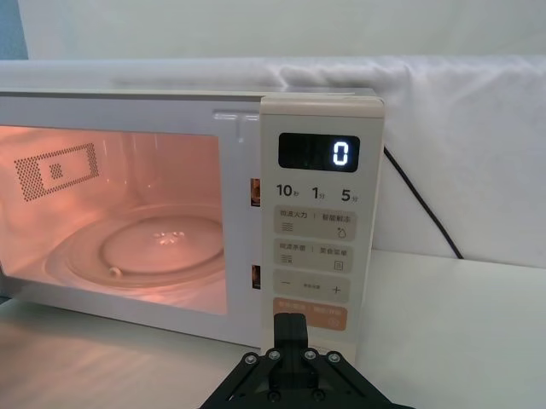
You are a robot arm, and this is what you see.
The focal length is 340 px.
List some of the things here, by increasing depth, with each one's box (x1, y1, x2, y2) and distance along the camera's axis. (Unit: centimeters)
- white cloth: [0, 56, 546, 268], 46.1 cm
- white microwave oven: [0, 78, 384, 350], 54.8 cm

